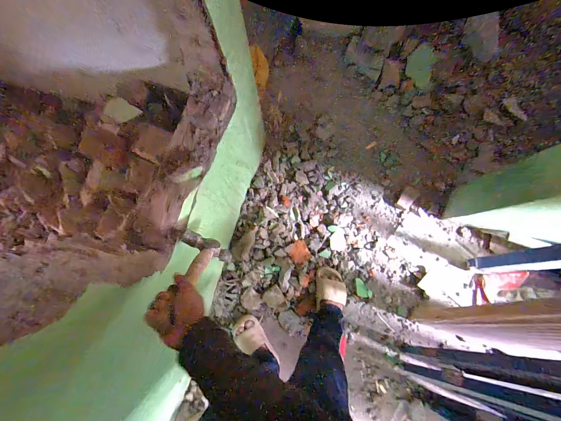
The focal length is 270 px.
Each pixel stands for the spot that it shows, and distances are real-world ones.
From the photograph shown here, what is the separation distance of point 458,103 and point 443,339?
1075 mm

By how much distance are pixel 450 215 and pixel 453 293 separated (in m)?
0.361

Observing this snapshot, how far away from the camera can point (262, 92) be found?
4.334 feet

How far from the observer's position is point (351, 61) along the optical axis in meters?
1.243

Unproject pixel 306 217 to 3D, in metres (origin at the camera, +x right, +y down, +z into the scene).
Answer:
(0.124, 0.034, 1.257)

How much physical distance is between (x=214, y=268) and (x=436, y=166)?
1.118 meters

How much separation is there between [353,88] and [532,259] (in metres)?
0.990

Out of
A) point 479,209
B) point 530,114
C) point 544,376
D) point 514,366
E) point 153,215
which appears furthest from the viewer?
point 479,209

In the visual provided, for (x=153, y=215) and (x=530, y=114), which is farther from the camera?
(x=530, y=114)

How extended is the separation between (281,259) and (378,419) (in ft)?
2.721

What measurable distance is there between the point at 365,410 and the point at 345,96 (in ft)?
4.767

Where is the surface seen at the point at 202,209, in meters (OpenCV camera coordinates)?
(-0.215, -0.003, 0.734)

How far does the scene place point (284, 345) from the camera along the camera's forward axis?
1.173 meters

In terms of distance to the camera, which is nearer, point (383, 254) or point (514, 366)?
point (514, 366)

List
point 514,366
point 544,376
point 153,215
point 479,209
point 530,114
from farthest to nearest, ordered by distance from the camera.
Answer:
point 479,209
point 530,114
point 514,366
point 544,376
point 153,215

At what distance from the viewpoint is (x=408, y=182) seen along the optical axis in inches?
50.26

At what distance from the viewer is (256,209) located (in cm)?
119.3

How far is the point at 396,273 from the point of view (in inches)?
48.91

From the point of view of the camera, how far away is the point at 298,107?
132.3 cm

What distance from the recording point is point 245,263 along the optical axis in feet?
3.923

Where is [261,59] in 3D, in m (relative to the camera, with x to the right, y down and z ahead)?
(-0.093, -0.719, 1.265)

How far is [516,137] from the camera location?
40.92 inches

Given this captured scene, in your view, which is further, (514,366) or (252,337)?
(252,337)
